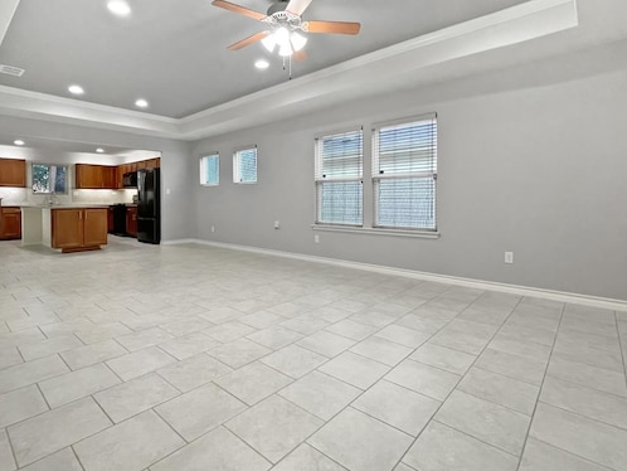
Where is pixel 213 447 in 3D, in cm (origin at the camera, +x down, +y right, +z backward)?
(87, -42, -140)

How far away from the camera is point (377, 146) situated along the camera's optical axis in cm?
494

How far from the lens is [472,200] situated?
13.7ft

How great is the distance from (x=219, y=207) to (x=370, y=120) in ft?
13.1

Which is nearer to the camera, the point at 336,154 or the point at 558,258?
the point at 558,258

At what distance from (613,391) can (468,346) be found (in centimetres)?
73

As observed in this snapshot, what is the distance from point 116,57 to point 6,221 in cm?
709

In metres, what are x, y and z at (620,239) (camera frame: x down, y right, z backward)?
(0.03, 2.83, -3.46)

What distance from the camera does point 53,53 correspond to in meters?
3.66

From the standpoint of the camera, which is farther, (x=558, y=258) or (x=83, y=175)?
(x=83, y=175)

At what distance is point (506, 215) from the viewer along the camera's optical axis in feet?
13.1

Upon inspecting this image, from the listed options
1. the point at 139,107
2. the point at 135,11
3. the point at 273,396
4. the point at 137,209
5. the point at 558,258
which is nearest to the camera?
the point at 273,396

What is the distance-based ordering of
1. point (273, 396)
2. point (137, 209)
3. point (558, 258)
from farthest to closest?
point (137, 209) → point (558, 258) → point (273, 396)

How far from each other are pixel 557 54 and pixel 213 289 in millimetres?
4365

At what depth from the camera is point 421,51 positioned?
3.83 m

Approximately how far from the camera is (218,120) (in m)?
6.32

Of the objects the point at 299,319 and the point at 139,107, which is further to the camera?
the point at 139,107

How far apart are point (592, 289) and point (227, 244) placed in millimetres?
5920

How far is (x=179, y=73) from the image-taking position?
4.50 m

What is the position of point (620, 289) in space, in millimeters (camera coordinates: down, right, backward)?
(485, 2829, -3484)

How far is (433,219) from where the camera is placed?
4.54m

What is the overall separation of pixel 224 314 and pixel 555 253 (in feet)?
11.1

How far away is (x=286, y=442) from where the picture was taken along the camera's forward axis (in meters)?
1.46
